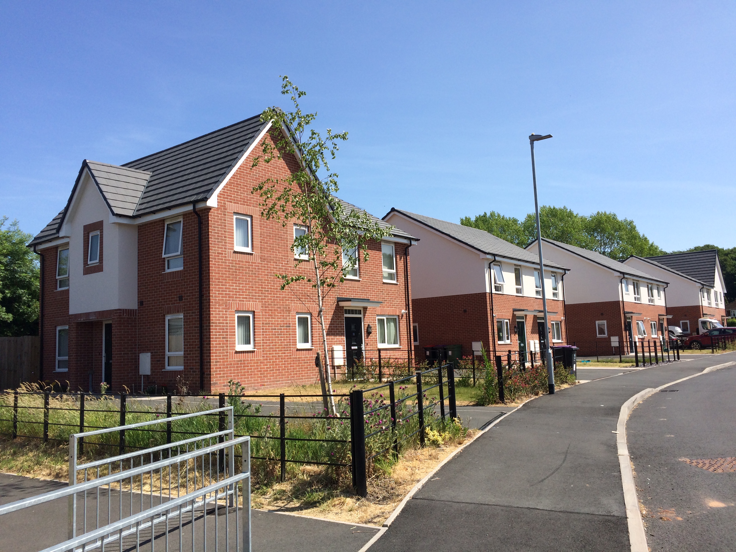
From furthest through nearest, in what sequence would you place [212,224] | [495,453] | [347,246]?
[212,224] → [347,246] → [495,453]

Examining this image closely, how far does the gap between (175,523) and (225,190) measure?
43.9ft

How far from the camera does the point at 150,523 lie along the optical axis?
12.7ft

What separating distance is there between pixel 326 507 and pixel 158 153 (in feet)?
67.3

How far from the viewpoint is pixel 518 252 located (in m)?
36.7

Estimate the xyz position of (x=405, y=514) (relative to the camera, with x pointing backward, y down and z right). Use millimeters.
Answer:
(-6551, 2724, 425)

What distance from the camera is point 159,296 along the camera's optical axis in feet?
62.4

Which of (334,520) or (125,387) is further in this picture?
(125,387)

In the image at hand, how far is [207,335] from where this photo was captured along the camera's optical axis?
57.1 feet

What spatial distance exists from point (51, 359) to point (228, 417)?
1785 cm

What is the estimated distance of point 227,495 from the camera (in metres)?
4.21

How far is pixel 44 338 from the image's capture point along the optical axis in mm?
22938

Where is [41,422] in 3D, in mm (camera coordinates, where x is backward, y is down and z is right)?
(-11281, 2896, -6430)

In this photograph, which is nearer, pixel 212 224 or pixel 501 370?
pixel 501 370

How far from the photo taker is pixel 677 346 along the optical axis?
3269 cm

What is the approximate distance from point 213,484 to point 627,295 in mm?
44597

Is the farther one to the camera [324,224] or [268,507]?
[324,224]

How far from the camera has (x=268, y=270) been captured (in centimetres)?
1966

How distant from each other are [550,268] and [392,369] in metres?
19.5

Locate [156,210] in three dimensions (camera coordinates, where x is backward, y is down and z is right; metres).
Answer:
(-19.02, -2.18, -7.02)

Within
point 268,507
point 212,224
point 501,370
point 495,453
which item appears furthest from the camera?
point 212,224

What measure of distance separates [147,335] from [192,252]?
3.44 metres

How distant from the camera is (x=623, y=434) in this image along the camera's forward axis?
419 inches
